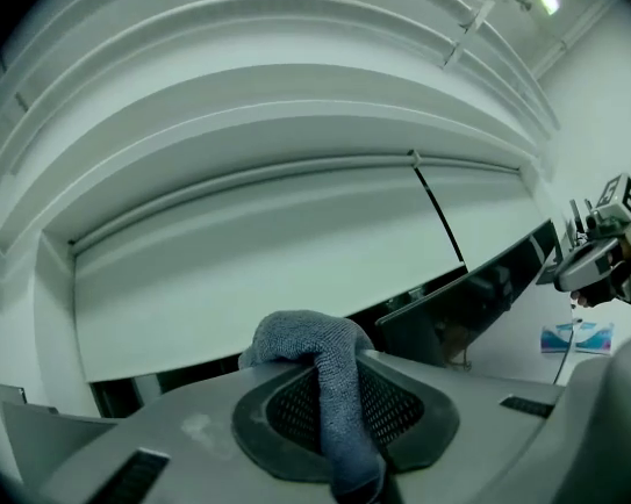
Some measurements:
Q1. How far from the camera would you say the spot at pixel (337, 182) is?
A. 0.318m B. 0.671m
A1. B

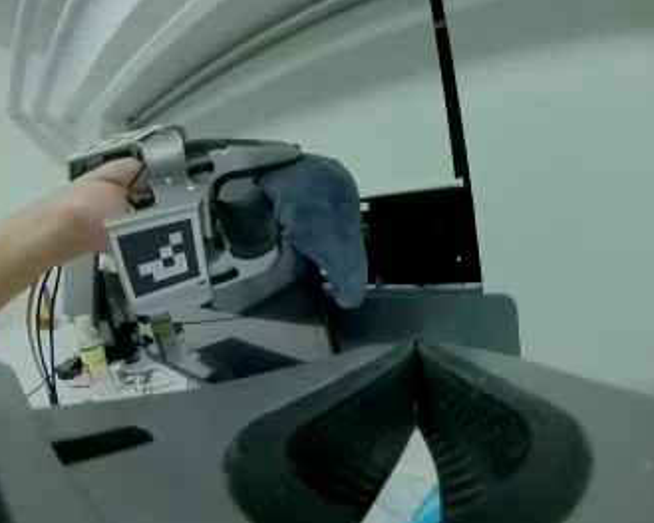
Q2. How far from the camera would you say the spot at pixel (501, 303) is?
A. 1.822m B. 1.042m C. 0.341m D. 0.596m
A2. C

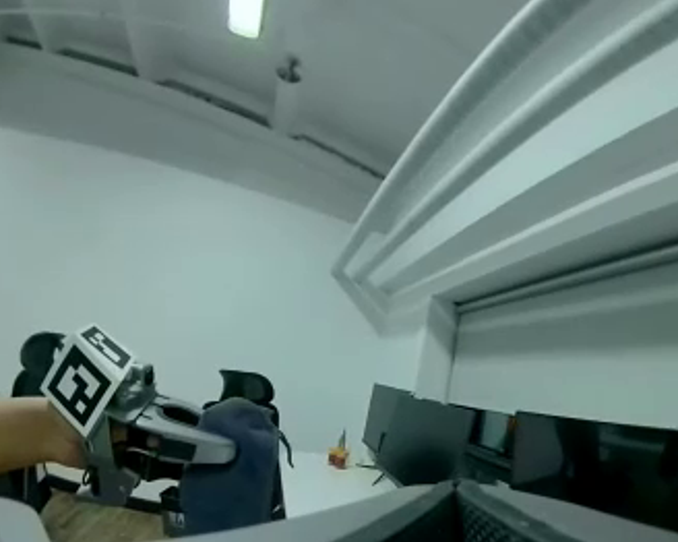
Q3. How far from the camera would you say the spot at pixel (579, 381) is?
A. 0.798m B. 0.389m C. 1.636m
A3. A

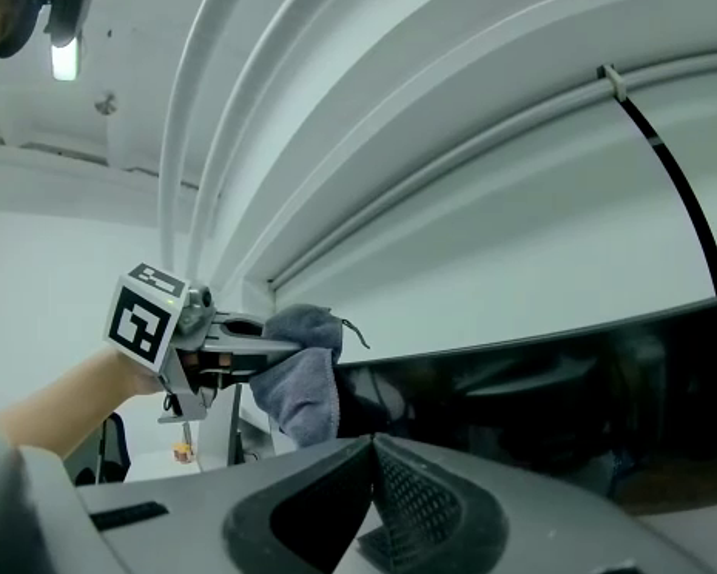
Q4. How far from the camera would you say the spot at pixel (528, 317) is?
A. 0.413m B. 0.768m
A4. A

